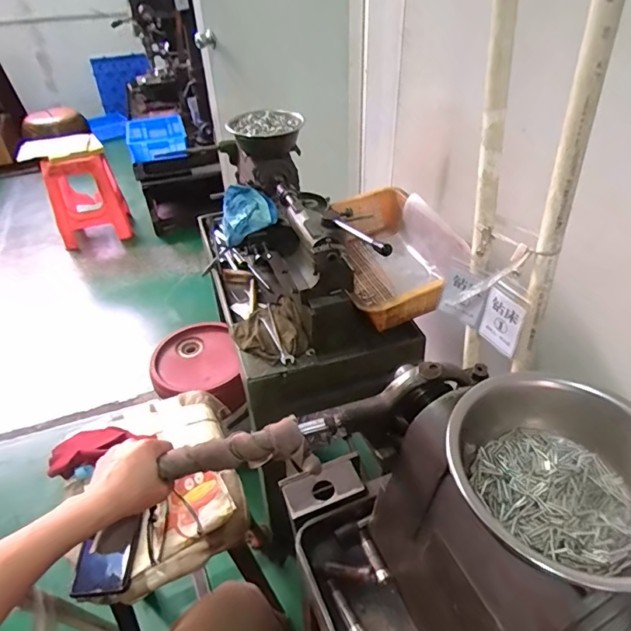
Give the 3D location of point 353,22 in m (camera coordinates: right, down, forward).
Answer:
(0.119, -0.905, 1.439)

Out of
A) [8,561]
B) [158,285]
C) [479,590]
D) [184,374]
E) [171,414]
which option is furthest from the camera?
[158,285]

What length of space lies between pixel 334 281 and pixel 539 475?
22.45 inches

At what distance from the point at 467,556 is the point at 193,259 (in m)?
2.540

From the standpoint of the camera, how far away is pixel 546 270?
54.5 centimetres

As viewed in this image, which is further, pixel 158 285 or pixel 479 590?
pixel 158 285

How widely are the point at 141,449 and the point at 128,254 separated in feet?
7.980

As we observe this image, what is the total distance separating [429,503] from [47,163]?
2.670 metres

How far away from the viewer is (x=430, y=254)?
1108mm

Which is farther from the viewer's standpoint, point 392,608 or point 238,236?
point 238,236

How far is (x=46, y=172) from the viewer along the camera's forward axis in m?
2.430

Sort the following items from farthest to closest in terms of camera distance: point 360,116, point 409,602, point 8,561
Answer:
1. point 360,116
2. point 409,602
3. point 8,561

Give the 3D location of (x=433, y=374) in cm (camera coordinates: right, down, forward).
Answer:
(13.1, 6.5, 52.0)

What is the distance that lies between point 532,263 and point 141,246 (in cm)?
253.6

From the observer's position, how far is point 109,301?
2519mm

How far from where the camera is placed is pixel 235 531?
27.89 inches

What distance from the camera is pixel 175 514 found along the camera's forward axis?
69.5 cm

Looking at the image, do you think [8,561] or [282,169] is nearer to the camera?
[8,561]

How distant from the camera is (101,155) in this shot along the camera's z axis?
100.36 inches

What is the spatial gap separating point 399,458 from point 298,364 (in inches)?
15.20

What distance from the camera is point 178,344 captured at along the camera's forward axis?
1482 millimetres

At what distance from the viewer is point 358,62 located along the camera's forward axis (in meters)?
1.507

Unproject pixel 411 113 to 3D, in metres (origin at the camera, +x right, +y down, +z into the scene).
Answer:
(0.271, -0.569, 1.315)
